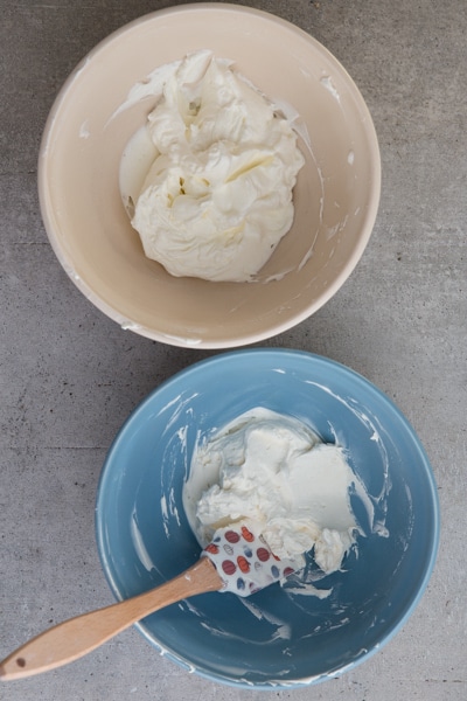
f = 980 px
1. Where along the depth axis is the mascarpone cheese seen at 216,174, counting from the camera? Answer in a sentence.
From the look of it, the mascarpone cheese seen at 216,174 is 66.1 centimetres from the camera.
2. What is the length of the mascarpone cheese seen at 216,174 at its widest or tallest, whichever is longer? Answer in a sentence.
Taking its longest dimension, the mascarpone cheese seen at 216,174 measures about 15.7 centimetres.
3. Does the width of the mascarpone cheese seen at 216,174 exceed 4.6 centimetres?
Yep.
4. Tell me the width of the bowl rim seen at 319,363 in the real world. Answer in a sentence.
To fit around the bowl rim seen at 319,363, the fingers should spread 23.4 centimetres.
